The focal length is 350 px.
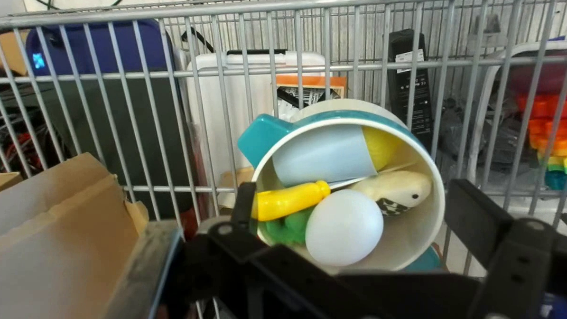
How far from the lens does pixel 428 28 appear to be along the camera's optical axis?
2.629 feet

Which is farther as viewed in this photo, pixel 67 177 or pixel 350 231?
pixel 67 177

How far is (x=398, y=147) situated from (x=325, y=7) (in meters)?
0.109

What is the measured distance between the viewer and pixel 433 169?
203 mm

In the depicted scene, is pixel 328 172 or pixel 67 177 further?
pixel 67 177

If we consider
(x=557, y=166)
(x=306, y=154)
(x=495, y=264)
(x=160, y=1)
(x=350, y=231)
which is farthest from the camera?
(x=160, y=1)

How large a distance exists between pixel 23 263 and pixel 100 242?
0.060 m

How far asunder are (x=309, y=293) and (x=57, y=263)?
10.85 inches

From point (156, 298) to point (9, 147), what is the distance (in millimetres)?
539

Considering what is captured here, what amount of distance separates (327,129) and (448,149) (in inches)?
24.98

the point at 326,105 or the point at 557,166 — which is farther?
the point at 557,166

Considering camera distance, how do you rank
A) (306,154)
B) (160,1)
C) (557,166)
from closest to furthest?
1. (306,154)
2. (557,166)
3. (160,1)

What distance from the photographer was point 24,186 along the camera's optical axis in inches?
10.34

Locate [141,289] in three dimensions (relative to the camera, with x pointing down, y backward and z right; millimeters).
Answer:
(33, -89, -36)

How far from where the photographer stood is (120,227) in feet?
1.077

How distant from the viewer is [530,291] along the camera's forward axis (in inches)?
3.10

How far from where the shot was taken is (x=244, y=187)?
5.81 inches

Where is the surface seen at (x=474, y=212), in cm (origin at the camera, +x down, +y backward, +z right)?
(2.1, -13.6, 7.5)

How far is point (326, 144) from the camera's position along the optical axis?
0.222 metres

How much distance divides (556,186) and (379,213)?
0.625 metres

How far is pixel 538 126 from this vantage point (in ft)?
1.993

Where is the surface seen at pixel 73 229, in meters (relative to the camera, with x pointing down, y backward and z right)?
(0.057, -0.288, -0.171)

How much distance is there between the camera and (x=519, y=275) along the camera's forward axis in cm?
8.5
